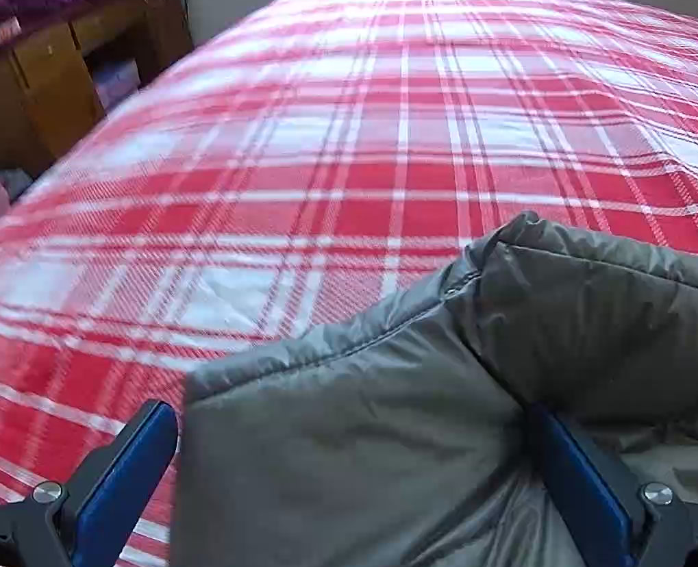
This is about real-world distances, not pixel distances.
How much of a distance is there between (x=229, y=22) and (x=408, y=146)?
79.79 inches

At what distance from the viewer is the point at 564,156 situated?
25.9cm

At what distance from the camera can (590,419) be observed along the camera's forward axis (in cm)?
11.2

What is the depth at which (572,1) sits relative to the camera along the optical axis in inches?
26.91

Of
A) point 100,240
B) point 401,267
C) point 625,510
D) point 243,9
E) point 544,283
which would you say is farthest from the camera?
point 243,9

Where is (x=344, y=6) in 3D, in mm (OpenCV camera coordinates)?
(-8, -547, 702)

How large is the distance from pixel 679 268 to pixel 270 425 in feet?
0.42

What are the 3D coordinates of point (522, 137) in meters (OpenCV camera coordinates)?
(0.128, -0.108, 0.279)

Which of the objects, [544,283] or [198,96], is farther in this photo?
[198,96]

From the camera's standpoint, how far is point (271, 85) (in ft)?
1.31

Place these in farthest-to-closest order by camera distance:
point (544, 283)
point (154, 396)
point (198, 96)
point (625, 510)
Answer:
point (198, 96)
point (154, 396)
point (544, 283)
point (625, 510)

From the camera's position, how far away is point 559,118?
0.970 ft

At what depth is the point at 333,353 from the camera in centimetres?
11.6

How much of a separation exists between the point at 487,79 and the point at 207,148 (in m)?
0.27

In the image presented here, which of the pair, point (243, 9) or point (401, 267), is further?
point (243, 9)

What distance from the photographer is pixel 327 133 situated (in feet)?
1.00

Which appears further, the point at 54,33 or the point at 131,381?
the point at 54,33

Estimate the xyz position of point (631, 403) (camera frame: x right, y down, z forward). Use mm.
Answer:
(88, 38, 106)

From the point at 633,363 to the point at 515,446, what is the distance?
43mm

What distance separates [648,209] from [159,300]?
29.3cm

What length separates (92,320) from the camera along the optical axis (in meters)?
0.20

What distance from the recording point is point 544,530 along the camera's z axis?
0.292 feet

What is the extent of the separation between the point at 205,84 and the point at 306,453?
1.573ft
